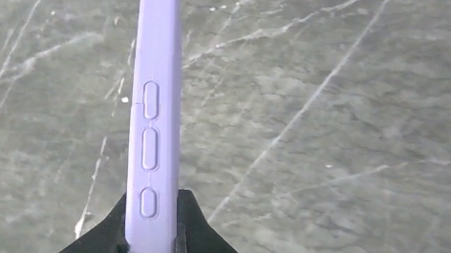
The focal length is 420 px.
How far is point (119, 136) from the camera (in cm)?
41.8
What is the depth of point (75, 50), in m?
0.433
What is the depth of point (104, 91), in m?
0.423
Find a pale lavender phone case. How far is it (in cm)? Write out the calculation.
Location: (150, 223)
Opposite edges: (129, 143), (178, 144)
Size in pixels = √((178 − 129)² + (144 − 143)²) = 49 px
True size ≈ 1.2 cm
Depth = focal length × true size ÷ size in pixels = 420 × 1.2 ÷ 49 = 10.3 cm
